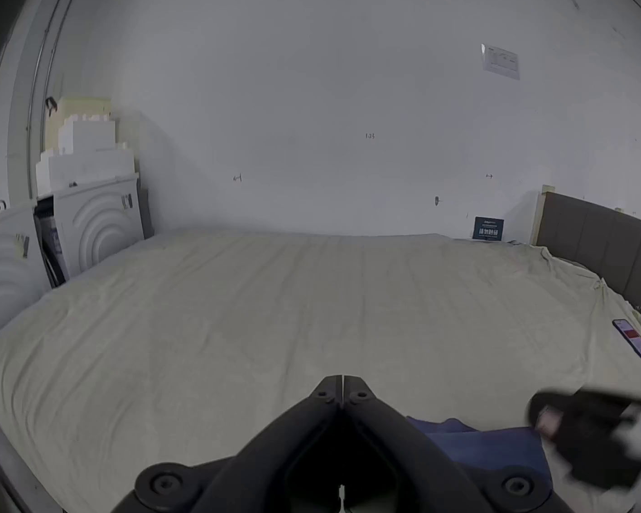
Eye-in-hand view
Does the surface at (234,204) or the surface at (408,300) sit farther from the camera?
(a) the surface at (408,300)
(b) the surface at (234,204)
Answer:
(b) the surface at (234,204)
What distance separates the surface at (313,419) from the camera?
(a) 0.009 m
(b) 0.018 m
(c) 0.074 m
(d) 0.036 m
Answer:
(c) 0.074 m
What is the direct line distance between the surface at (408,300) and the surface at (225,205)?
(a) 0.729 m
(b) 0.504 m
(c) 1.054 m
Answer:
(c) 1.054 m
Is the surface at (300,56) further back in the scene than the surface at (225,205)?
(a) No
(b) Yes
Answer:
(a) No
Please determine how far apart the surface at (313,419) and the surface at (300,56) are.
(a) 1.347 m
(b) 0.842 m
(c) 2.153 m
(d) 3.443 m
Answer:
(a) 1.347 m
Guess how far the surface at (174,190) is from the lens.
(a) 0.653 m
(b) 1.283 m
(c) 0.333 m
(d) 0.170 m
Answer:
(b) 1.283 m
